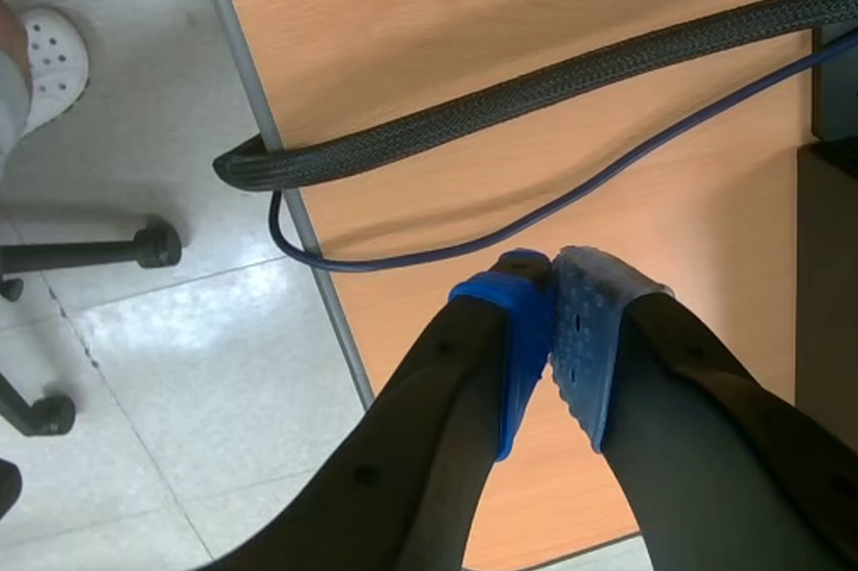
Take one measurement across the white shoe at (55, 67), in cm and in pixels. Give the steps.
True span: about 13.5 cm
Opposite edges: (54, 10), (56, 117)
Apparent span = sqrt((56 - 54)^2 + (117 - 10)^2) = 107 px
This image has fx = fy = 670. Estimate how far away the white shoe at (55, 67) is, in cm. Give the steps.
Distance from the camera = focal length * true span / apparent span = 670 * 13.5 / 107 = 84.5 cm
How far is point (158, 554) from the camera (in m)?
1.247
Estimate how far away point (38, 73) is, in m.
0.846
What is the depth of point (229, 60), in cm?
89.7
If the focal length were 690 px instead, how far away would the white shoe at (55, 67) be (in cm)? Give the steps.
Distance from the camera = focal length * true span / apparent span = 690 * 13.5 / 107 = 87.1 cm
